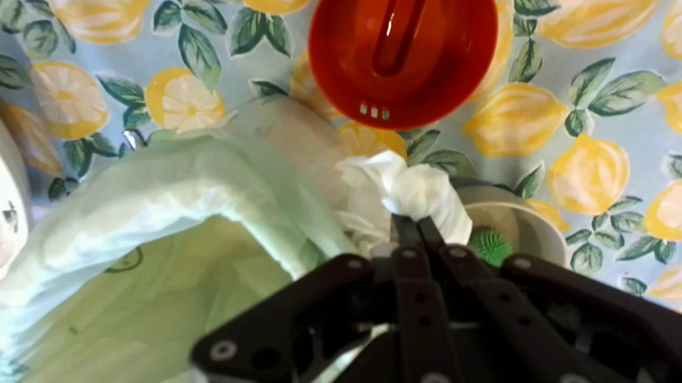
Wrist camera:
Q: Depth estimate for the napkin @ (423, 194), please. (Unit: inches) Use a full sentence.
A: The estimated depth of the napkin @ (423, 194) from the camera is 6.4 in.
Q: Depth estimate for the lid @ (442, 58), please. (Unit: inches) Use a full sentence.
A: The estimated depth of the lid @ (442, 58) from the camera is 12.2 in.
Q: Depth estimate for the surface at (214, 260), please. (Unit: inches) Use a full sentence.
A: The estimated depth of the surface at (214, 260) from the camera is 16.7 in.
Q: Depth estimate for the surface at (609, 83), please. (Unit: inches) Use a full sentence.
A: The estimated depth of the surface at (609, 83) from the camera is 12.6 in.
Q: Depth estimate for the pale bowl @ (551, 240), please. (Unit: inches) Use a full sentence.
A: The estimated depth of the pale bowl @ (551, 240) from the camera is 13.8 in.
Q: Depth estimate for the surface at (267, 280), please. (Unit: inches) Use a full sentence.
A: The estimated depth of the surface at (267, 280) from the camera is 14.0 in.
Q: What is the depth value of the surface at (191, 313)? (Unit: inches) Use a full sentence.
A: The distance from the camera to the surface at (191, 313) is 14.6 in.
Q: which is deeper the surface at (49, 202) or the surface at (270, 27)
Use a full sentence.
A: Between the surface at (49, 202) and the surface at (270, 27), the object deeper in the scene is the surface at (49, 202).
